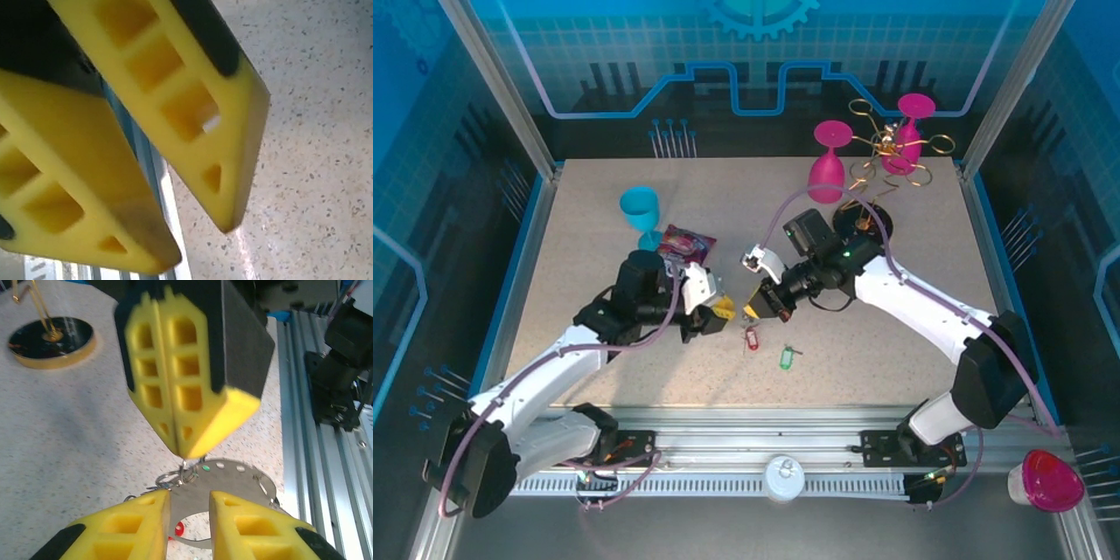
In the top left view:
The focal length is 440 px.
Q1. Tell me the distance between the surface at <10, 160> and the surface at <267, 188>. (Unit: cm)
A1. 23.0 cm

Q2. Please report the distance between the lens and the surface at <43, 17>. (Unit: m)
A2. 0.125 m

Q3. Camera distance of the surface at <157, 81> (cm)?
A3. 9.2 cm

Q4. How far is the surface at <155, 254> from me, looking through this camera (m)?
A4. 0.101 m

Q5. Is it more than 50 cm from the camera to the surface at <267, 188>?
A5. No

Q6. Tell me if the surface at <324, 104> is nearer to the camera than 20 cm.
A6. No

